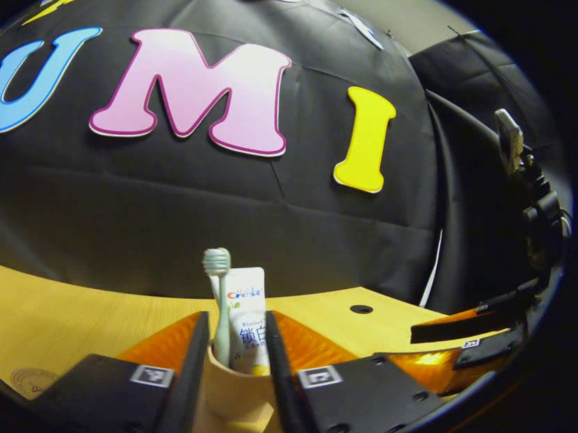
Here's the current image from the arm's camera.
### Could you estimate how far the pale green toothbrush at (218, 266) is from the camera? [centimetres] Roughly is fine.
15 centimetres.

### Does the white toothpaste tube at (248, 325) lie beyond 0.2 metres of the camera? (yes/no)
No.

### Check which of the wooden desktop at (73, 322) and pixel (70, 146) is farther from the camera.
Pixel (70, 146).

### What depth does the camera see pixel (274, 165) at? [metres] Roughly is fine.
0.42 metres.

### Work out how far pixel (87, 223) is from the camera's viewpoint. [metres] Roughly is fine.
0.27 metres.

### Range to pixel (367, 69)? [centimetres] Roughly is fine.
52 centimetres.

